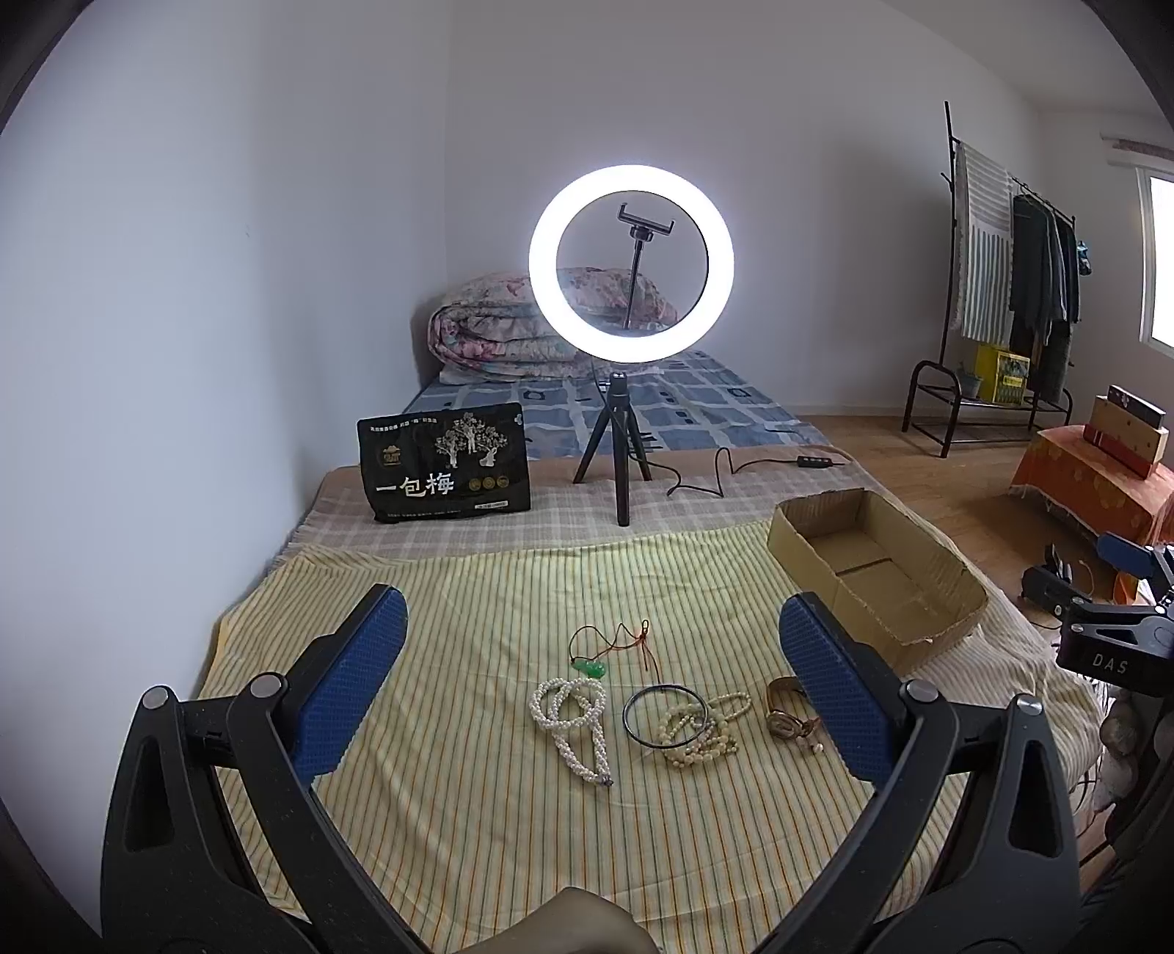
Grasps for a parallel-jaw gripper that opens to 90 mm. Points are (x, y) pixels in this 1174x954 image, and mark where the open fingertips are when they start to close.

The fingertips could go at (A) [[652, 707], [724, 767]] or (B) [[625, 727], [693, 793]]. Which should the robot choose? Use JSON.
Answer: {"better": "A", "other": "slips"}

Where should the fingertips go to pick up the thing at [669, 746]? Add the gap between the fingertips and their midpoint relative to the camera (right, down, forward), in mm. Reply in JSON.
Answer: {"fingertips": [[655, 711], [724, 761]], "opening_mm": 74, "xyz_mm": [80, 217, 307]}

